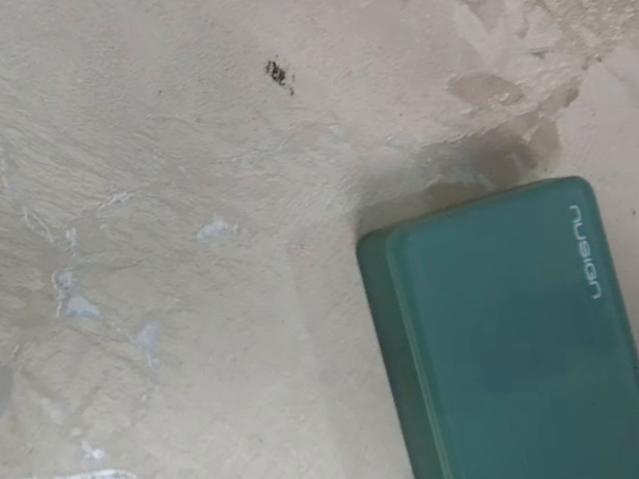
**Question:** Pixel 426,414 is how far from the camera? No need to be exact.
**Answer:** 18 cm

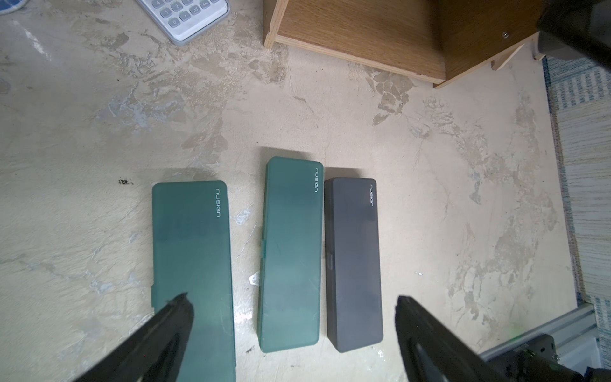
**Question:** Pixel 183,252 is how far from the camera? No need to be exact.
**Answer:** 20 cm

